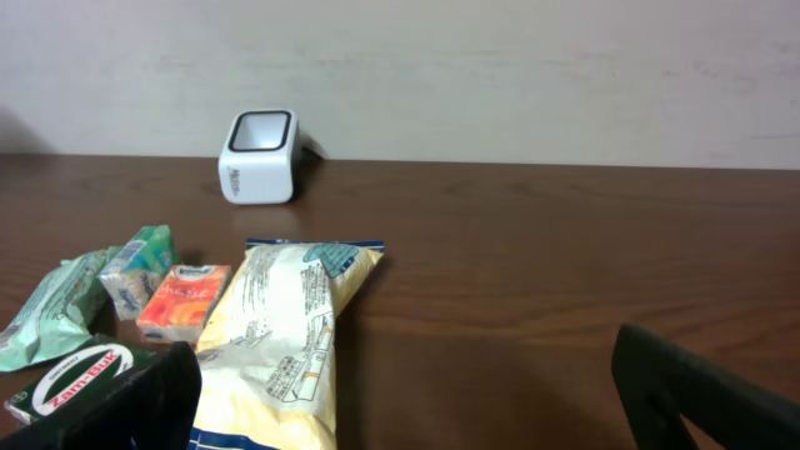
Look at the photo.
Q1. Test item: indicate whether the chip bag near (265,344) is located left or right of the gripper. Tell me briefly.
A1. Relative to my fingers, the chip bag near (265,344) is on my left.

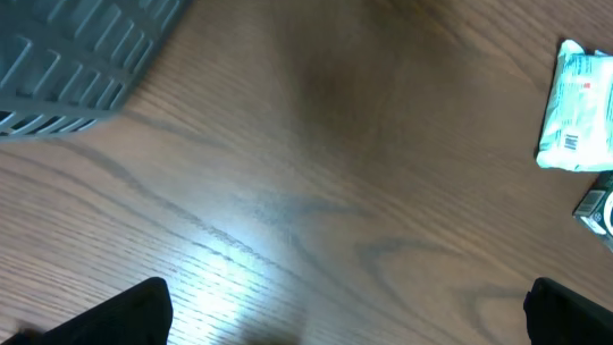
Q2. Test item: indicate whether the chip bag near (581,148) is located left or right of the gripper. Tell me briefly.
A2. Relative to my fingers, the chip bag near (581,148) is on my right.

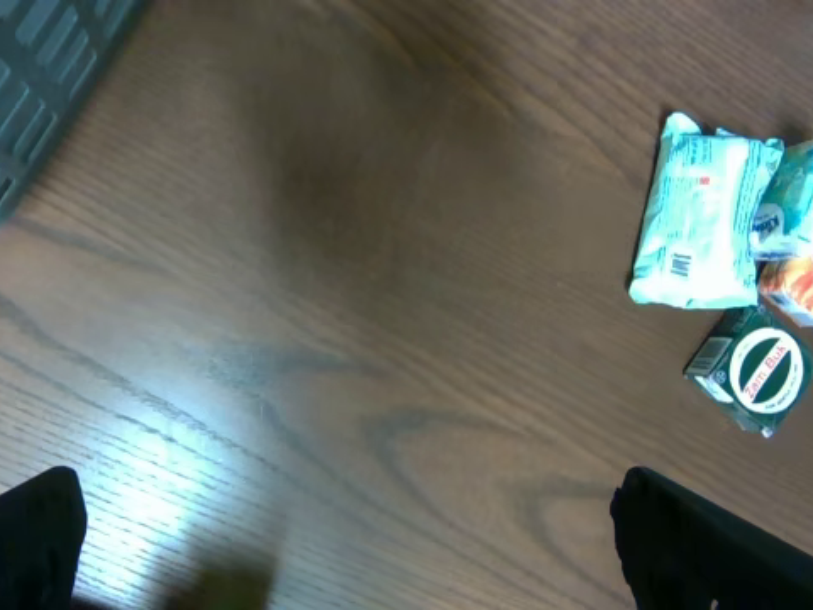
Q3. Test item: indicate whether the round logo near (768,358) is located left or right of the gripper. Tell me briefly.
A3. Relative to my fingers, the round logo near (768,358) is on my right.

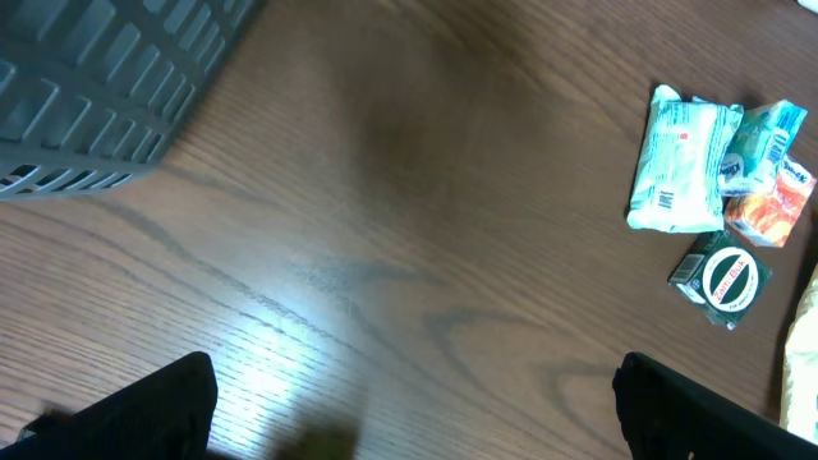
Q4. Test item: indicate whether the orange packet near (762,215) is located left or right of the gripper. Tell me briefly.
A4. Relative to my fingers, the orange packet near (762,215) is on my right.

